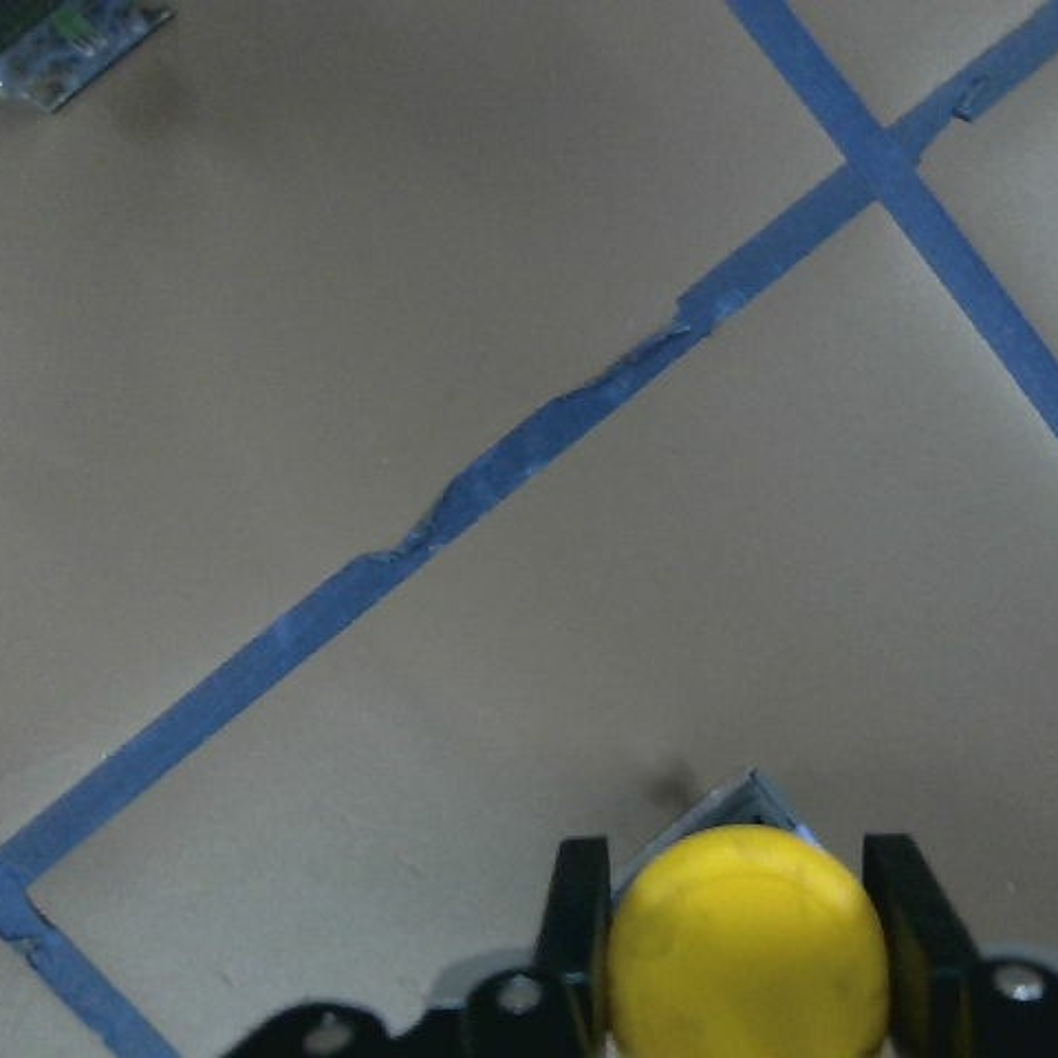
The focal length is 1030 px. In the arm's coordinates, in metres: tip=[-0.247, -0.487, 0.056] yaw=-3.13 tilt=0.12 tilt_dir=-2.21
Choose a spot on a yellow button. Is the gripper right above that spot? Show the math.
Yellow button: pixel (743, 970)
Where the gripper would land: (734, 898)
Offset right in the image ≈ -0.002 m
Offset up in the image ≈ 0.001 m
Image right, in the arm's axes = (cos(yaw), sin(yaw)) = (cos(-3.13), sin(-3.13)) = (-1.000, -0.012)
Image up, in the arm's axes = (-sin(yaw), cos(yaw)) = (0.012, -1.000)
Move = offset right × image right + offset up × image up = -0.002 × (-1.000, -0.012) + 0.001 × (0.012, -1.000) = (0.002, -0.001) m
Target = tip + move = (-0.247, -0.487) + (0.002, -0.001) = (-0.245, -0.488) m
Distance to move = √(0.002² + (-0.001)²) = 0.002 m
Lined up (within 0.02 m)? 0.002 < 0.02, so yes
